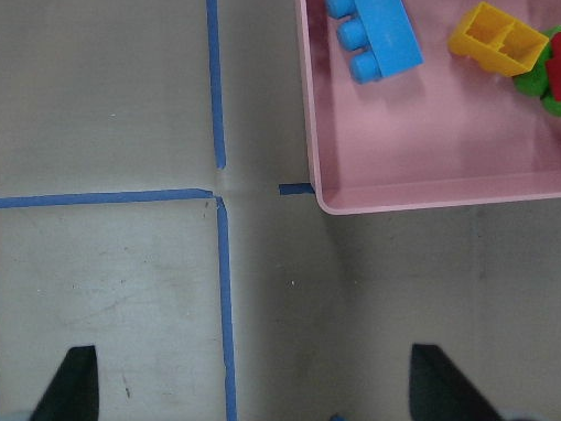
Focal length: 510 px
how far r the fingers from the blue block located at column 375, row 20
0.367 m.

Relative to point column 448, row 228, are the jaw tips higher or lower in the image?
Lower.

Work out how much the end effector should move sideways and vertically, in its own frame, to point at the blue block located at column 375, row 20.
Right 0.124 m, then up 0.153 m.

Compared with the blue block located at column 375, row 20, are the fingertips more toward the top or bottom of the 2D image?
Bottom.

